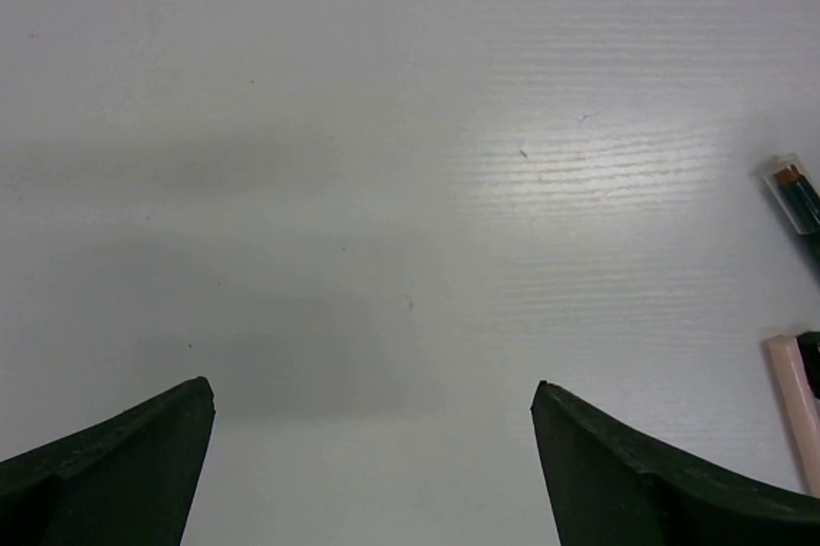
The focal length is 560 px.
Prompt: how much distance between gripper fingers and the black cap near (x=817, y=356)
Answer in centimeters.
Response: 26.1

